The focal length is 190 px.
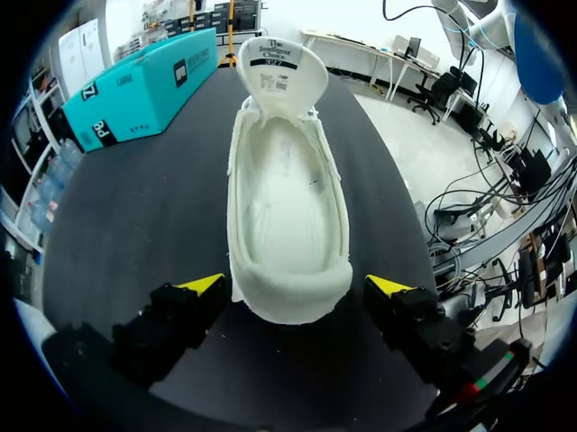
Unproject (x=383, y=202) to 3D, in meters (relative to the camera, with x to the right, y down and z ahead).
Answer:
(0.122, -0.013, 0.235)

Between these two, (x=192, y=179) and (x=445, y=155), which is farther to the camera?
(x=445, y=155)

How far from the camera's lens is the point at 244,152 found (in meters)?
0.14

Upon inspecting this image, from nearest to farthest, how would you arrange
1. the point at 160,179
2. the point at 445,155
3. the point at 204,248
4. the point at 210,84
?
1. the point at 204,248
2. the point at 160,179
3. the point at 210,84
4. the point at 445,155

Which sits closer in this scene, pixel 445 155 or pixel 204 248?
pixel 204 248

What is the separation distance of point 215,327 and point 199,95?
0.45m

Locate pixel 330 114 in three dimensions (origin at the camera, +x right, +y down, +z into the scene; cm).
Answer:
(7.3, -19.0, 33.2)

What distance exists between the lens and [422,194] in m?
1.29

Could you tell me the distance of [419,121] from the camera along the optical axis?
6.730 feet

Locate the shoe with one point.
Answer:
(288, 207)

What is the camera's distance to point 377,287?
0.276 feet

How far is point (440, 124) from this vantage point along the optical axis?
88.16 inches

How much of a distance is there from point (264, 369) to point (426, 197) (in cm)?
164.3

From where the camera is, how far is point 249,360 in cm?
12.9

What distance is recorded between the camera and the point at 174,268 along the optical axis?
162 millimetres

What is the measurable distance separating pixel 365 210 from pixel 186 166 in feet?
0.81

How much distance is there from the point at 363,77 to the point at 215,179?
3.53 m

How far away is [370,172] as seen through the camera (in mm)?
260
